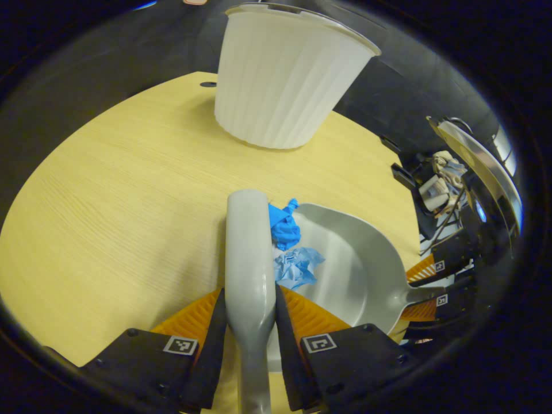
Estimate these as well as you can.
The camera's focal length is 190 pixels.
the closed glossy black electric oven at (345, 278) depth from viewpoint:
Not in this picture
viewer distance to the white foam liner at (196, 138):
No white foam liner in this image
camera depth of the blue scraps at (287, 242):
175mm
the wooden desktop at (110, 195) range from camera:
152mm
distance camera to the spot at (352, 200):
283mm
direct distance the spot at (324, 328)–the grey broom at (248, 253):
76mm
